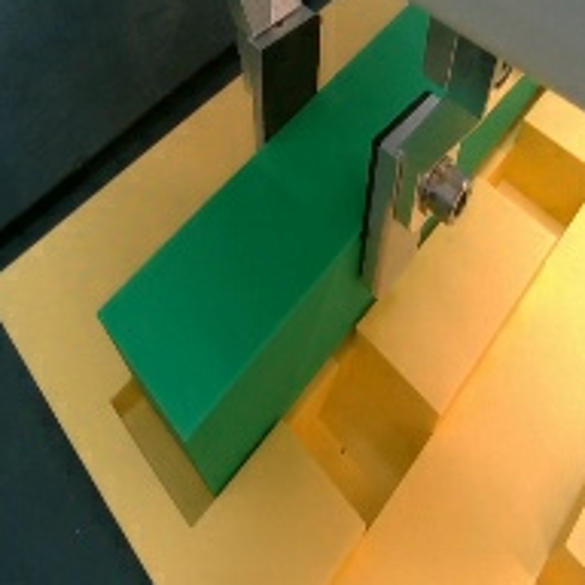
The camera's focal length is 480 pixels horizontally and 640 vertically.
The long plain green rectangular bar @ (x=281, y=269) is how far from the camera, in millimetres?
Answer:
Roughly 120 millimetres.
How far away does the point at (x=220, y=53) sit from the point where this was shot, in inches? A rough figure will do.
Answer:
Estimated at 11 inches.
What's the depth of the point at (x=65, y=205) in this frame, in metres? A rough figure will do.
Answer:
About 0.25 metres.
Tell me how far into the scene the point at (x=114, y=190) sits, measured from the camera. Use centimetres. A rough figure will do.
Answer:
Its depth is about 18 centimetres.
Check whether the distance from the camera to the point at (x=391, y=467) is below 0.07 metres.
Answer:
no
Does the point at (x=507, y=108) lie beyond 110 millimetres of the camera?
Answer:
yes
